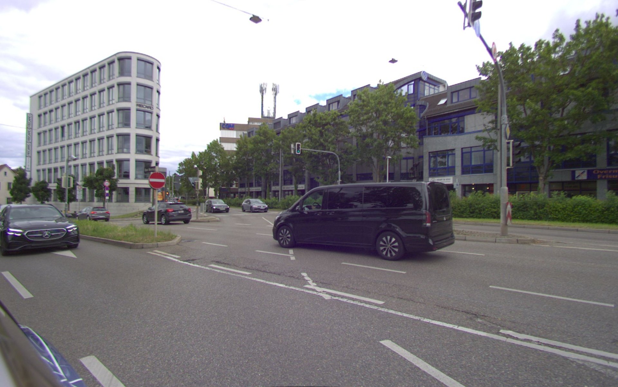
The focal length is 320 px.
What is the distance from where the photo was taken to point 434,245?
685cm

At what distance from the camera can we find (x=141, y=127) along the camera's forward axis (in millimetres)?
49775

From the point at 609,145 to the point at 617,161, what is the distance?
4.27ft

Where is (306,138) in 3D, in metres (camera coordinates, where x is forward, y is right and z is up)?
(45.72, 0.29, 7.49)

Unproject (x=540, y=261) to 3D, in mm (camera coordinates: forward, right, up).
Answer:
(7235, 5329, -1507)

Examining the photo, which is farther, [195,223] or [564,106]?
[564,106]

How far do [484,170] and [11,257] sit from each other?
1361 inches

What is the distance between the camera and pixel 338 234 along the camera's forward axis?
8341 millimetres

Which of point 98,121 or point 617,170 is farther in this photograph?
point 98,121

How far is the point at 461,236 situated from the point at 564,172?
27.1m

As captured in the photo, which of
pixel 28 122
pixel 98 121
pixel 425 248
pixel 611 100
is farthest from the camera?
pixel 28 122

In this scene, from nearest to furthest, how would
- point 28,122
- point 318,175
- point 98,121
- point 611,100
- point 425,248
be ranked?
point 425,248 → point 611,100 → point 318,175 → point 98,121 → point 28,122

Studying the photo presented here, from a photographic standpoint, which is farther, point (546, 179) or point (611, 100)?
point (546, 179)

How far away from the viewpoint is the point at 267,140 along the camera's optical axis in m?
54.2

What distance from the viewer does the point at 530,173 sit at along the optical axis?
2886 cm

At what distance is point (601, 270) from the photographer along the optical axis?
6.35 m

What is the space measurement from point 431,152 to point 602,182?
1473 centimetres

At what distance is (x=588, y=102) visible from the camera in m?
20.6

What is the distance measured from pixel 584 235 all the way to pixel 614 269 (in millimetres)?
6891

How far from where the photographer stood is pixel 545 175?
24.5 meters

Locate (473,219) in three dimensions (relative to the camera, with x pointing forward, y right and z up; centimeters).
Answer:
(647, 341, -53)

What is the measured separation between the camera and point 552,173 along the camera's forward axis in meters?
23.9

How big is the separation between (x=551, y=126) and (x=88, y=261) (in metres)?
33.3
